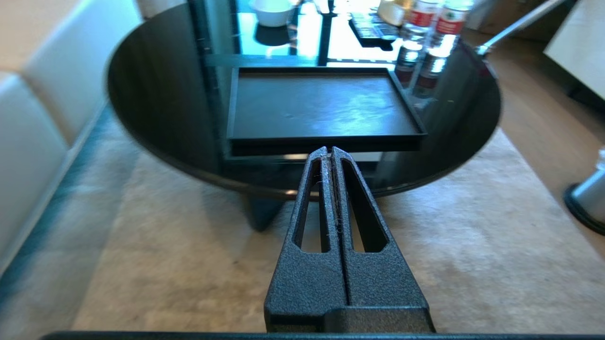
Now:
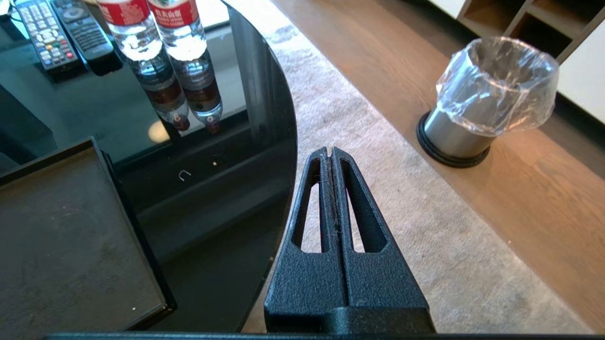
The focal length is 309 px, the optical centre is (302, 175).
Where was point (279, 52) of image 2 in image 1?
hidden
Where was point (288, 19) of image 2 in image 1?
hidden
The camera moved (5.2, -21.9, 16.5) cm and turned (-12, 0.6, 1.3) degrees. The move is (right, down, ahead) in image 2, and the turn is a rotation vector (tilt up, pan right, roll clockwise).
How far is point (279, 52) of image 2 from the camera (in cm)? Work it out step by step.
In image 1: hidden, so can't triangulate
Estimated depth ≈ 115.0 cm
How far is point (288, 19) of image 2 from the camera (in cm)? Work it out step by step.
In image 1: hidden, so can't triangulate
Estimated depth ≈ 125.4 cm
